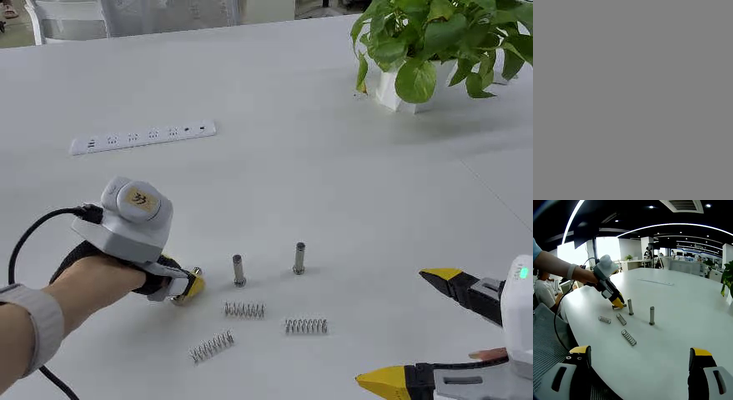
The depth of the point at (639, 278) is 719mm.
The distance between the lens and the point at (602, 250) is 3988mm.
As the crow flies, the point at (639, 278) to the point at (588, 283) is 491mm.
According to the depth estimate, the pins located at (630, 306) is 290mm from the camera.
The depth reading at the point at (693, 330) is 201mm.
